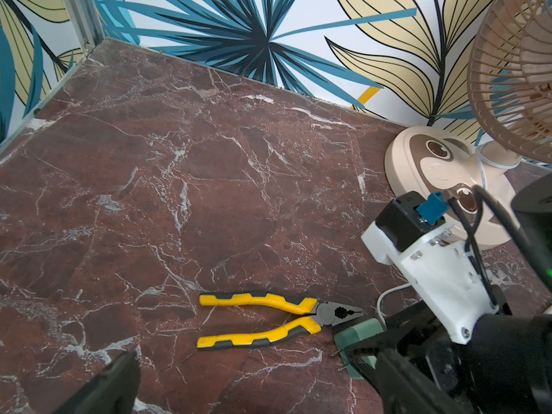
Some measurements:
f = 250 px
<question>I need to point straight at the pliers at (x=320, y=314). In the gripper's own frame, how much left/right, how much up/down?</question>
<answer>Right by 6.7 centimeters; down by 11.2 centimeters.</answer>
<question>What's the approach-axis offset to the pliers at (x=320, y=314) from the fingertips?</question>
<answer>12.9 centimeters.</answer>
